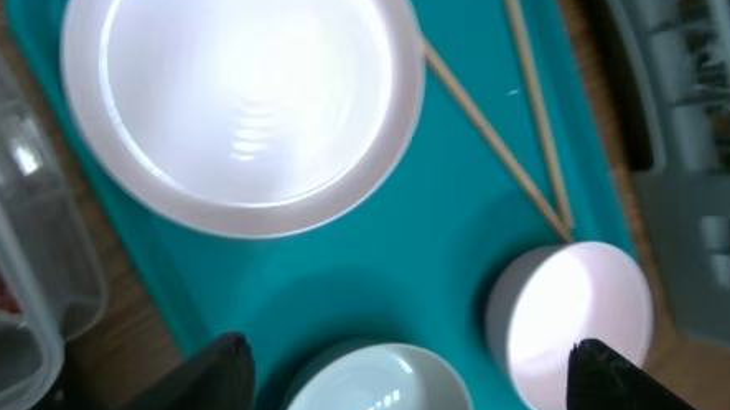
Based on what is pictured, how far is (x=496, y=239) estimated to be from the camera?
1.210 feet

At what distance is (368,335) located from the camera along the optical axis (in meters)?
0.35

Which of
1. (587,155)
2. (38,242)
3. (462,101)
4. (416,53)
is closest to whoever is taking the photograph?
(38,242)

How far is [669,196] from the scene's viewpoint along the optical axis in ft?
1.25

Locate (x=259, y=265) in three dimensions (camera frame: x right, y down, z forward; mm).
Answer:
(-60, 35, 320)

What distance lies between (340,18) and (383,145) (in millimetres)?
79

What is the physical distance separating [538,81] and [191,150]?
229mm

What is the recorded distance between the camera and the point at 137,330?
1.005ft

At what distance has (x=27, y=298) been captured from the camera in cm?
19.3

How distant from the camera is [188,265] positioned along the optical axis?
12.11 inches

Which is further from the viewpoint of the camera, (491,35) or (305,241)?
(491,35)

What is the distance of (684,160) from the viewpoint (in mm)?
355

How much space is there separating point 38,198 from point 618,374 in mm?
285

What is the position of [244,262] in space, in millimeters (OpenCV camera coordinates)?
(-68, 32, 317)

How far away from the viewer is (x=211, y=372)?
8.1cm

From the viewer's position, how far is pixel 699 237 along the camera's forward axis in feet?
1.23

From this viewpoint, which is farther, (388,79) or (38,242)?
(388,79)

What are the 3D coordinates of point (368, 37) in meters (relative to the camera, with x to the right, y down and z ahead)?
(0.002, -0.102, 0.320)

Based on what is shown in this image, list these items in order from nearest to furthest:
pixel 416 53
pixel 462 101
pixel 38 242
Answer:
pixel 38 242 → pixel 416 53 → pixel 462 101

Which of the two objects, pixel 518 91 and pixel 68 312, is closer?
pixel 68 312

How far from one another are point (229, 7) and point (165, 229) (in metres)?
0.13

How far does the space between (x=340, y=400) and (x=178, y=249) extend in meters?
0.14

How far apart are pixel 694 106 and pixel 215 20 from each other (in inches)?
12.05
